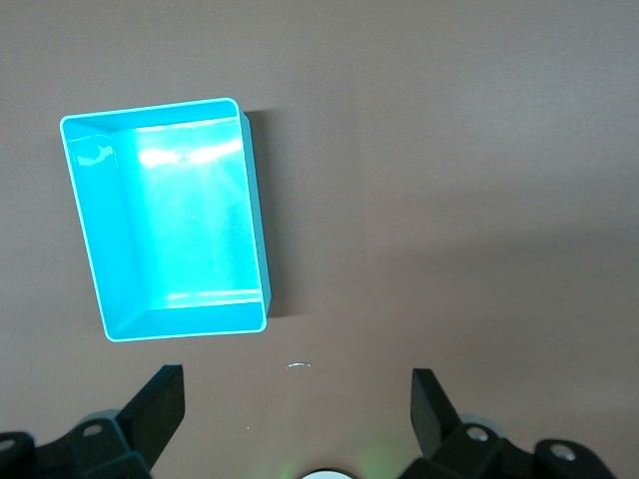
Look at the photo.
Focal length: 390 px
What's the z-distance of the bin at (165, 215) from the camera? 0.629 m
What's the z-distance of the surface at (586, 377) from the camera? 0.658 m
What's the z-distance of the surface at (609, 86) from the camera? 0.566 m
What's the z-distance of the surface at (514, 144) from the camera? 0.587 m
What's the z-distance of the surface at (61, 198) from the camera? 0.628 m
